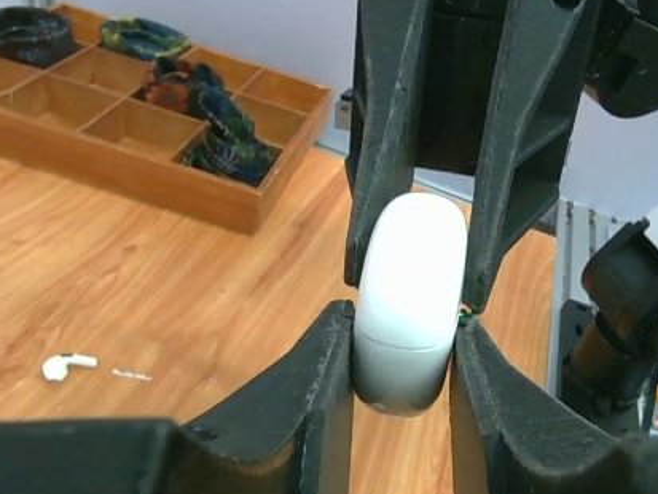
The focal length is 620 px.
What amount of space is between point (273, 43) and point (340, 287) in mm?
379

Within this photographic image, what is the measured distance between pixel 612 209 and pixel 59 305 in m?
0.632

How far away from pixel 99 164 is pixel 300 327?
0.791 ft

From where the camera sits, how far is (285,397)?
0.297ft

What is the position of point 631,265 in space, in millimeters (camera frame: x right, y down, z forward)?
(222, 14, 434)

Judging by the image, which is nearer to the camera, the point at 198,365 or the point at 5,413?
the point at 5,413

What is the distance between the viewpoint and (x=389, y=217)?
0.422 feet

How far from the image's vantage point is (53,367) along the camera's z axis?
1.422 ft

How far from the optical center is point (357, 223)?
0.463ft

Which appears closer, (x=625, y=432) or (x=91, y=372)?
(x=91, y=372)

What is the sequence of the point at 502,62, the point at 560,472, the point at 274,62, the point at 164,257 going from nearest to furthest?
the point at 560,472 < the point at 502,62 < the point at 164,257 < the point at 274,62

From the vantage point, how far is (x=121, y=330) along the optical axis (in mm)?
477

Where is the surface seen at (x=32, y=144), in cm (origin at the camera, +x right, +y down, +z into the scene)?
(-26.5, -9.3, 59.1)

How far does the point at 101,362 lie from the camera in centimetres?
45.1

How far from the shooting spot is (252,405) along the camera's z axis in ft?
0.289

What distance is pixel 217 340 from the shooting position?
1.598ft

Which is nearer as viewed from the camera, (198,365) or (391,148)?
(391,148)

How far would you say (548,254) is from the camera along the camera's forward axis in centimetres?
67.0

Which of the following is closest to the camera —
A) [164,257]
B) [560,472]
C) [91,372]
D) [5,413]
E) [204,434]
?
[560,472]

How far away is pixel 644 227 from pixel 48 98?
22.59 inches

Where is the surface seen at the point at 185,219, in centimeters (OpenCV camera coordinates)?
(-13.0, -2.6, 59.1)

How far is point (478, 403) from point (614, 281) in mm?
401

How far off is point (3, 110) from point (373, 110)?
1.740 ft
